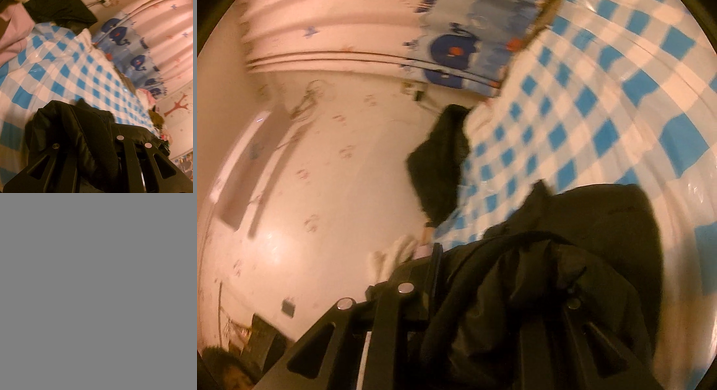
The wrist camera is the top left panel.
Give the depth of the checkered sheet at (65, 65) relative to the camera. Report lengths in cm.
42.1 cm
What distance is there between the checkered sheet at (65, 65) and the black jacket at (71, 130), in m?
0.415 m
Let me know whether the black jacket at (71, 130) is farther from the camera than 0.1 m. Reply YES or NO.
NO
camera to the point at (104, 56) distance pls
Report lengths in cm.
90.7 cm
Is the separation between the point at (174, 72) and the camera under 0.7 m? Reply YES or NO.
NO
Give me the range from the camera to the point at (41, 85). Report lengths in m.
0.291 m
